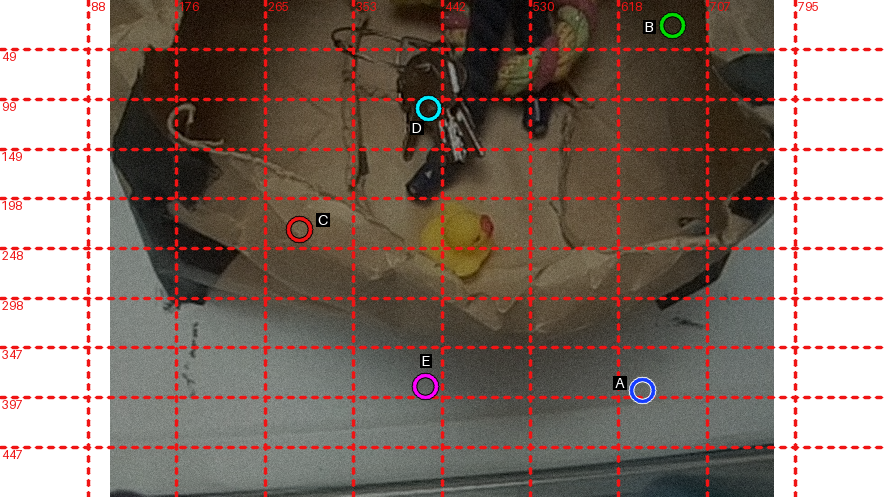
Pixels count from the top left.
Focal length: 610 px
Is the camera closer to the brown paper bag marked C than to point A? Yes.
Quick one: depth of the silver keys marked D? 29.3 cm.
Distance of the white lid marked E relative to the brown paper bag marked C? 13.5 cm.
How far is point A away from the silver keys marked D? 16.7 cm.
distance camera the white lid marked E 28.2 cm.
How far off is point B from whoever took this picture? 31.3 cm.
